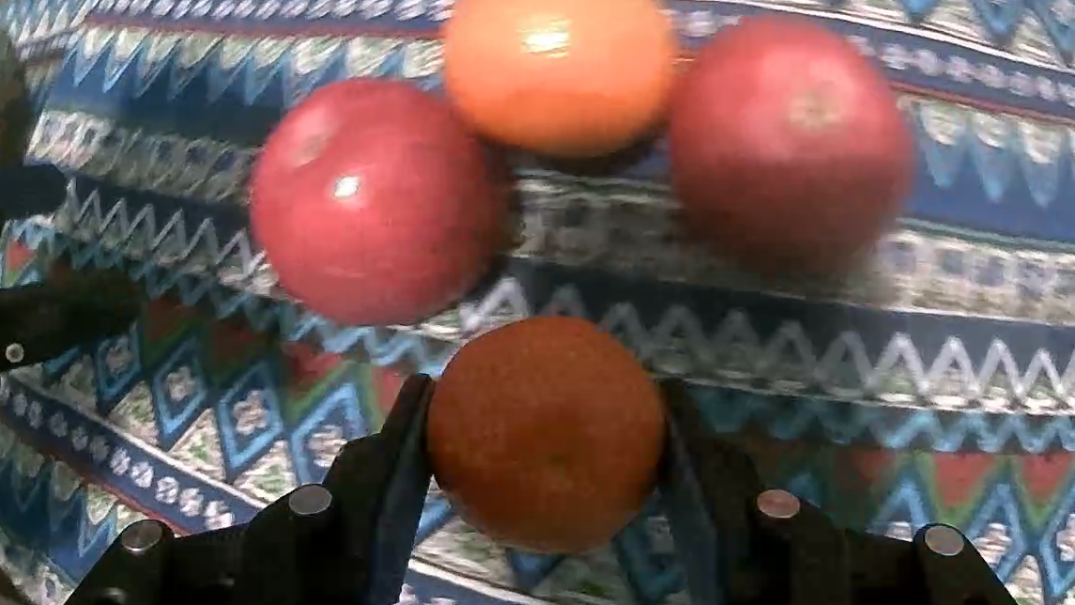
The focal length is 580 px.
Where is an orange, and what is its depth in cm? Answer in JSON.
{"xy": [562, 54], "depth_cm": 13.4}
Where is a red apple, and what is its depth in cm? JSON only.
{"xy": [379, 214], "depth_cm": 13.0}
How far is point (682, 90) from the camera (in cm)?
14.2
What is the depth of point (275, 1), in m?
0.23
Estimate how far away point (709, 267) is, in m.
0.17
